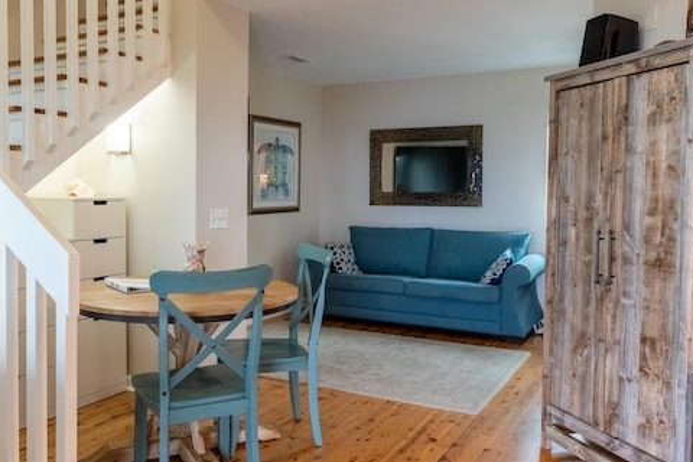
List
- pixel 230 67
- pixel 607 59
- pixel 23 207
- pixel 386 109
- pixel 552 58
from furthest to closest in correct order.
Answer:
pixel 386 109
pixel 552 58
pixel 230 67
pixel 607 59
pixel 23 207

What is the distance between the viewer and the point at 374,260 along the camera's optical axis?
6174 millimetres

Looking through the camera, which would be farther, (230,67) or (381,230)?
(381,230)

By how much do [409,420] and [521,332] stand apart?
2.00 meters

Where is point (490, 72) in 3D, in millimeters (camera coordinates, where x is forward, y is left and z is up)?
(5907, -1349, 1490)

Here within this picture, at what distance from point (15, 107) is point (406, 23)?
250 cm

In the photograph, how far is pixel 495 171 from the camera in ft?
19.5

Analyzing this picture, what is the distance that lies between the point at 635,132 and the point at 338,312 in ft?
12.3

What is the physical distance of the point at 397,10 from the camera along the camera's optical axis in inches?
154

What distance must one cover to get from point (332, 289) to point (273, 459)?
300 centimetres

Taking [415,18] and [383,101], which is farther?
[383,101]

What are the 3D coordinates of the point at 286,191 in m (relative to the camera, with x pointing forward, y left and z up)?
(6.23, 0.60, 0.40)

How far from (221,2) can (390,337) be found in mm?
3096

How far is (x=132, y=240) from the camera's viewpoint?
3832 mm

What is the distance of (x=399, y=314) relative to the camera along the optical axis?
18.4ft

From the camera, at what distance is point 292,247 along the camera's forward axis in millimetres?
6369

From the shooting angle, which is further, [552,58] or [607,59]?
[552,58]

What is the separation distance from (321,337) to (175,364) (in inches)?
95.9

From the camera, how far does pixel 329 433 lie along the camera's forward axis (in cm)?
330

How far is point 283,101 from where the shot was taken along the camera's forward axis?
613 cm

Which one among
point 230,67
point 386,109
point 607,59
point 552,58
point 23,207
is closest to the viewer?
point 23,207

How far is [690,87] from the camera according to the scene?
7.52ft

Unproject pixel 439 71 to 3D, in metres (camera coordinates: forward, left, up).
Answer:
(5.93, -0.88, 1.51)
